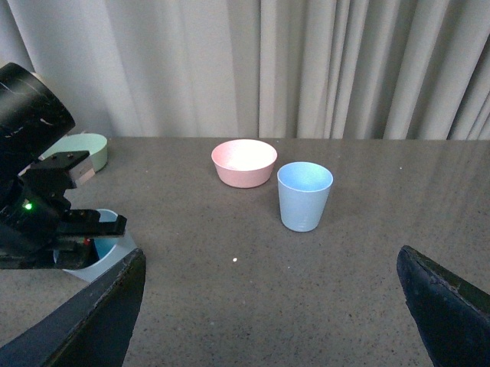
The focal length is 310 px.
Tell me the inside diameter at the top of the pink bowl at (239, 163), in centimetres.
11.4
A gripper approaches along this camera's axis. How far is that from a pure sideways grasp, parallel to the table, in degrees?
33
